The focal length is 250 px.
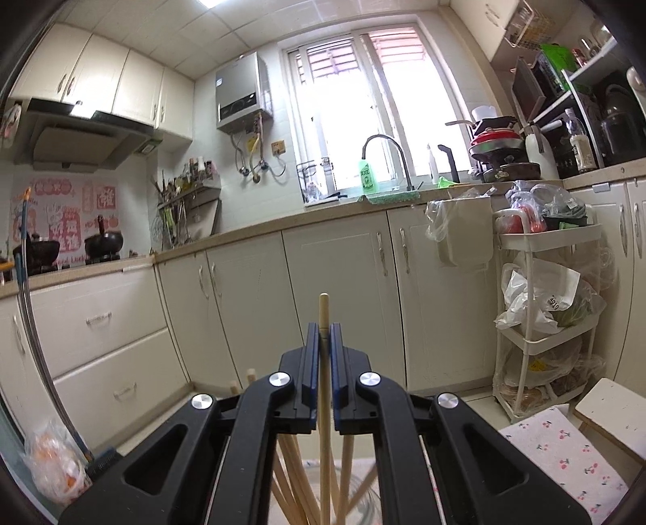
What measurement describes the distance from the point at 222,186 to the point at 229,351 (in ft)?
3.548

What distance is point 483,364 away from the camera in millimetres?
733

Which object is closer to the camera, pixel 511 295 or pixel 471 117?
pixel 511 295

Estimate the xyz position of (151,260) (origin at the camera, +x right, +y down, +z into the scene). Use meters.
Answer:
(-0.885, -0.051, 1.043)

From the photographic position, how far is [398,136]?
4.287ft

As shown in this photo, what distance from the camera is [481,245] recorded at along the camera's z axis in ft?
1.952

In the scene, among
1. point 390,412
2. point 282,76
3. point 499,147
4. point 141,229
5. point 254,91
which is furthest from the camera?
point 141,229

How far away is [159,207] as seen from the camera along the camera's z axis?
1467 mm

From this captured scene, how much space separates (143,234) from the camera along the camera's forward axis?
1488 millimetres

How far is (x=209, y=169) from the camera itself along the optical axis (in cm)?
144.2

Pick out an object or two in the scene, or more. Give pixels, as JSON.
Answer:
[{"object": "small stool", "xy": [610, 408]}]

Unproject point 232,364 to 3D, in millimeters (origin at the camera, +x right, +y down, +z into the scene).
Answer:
(-426, 435, 1037)

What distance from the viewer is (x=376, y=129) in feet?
4.454

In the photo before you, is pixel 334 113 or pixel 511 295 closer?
pixel 511 295

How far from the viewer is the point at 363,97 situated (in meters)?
1.345

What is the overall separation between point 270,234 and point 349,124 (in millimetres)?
1011

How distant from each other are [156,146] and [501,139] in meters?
2.034

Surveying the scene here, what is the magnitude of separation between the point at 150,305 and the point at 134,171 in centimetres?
116.9
